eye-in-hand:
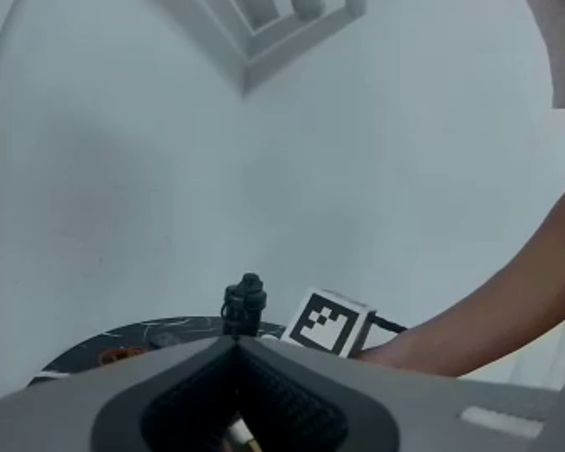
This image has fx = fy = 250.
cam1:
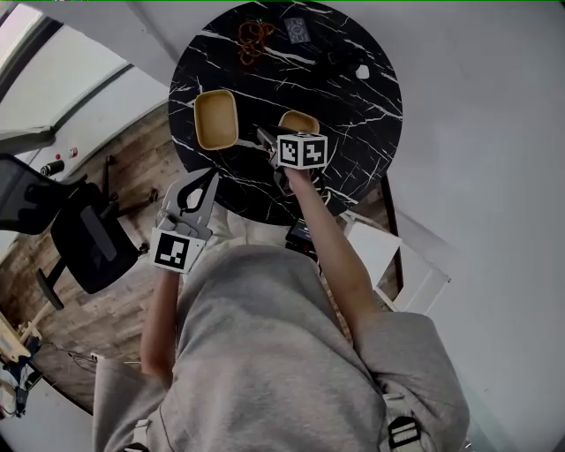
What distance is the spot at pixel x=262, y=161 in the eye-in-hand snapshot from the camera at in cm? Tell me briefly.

Depth: 107.5 cm.

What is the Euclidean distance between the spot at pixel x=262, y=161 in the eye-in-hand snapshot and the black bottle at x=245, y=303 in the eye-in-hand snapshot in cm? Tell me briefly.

Roughly 73.7 cm.

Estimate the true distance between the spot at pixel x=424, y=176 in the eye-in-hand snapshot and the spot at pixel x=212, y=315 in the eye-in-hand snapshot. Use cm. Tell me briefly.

My estimate is 101.6 cm.

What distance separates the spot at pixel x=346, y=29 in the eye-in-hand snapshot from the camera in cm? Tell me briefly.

97.3 cm.

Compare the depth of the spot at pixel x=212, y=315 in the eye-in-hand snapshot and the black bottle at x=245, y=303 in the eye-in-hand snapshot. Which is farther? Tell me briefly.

I think the spot at pixel x=212, y=315 in the eye-in-hand snapshot.

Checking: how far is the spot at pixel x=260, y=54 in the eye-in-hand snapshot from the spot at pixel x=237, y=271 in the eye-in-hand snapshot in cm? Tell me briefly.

105.1 cm or so.

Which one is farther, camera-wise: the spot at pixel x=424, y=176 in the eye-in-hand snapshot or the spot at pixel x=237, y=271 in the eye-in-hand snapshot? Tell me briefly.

The spot at pixel x=237, y=271 in the eye-in-hand snapshot is the more distant one.

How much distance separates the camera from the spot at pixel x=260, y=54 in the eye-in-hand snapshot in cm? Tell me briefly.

107.9 cm, roughly.

